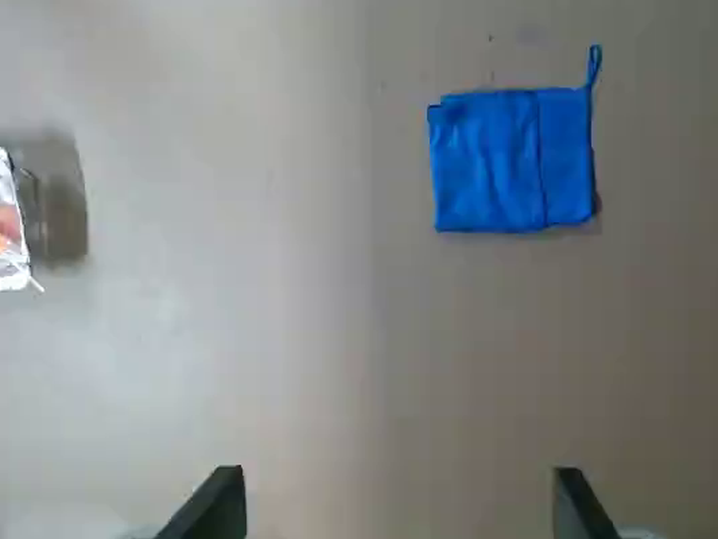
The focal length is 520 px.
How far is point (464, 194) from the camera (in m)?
0.56
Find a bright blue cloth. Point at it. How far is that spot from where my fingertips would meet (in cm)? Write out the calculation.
Where the fingertips would meet: at (402, 472), depth ≈ 15.6 cm
Bright blue cloth: at (512, 158), depth ≈ 55.4 cm
Ahead = object depth - fingertip depth = 55.4 - 15.6 = 39.8 cm
Right of the fingertips ≈ 9.5 cm
Down from the fingertips ≈ -19.4 cm
Distance = sqrt(ahead^2 + right^2 + down^2) = sqrt(39.8^2 + 9.5^2 + (-19.4)^2) = 45.3 cm
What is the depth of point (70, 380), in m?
0.62
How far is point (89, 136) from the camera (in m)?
0.57
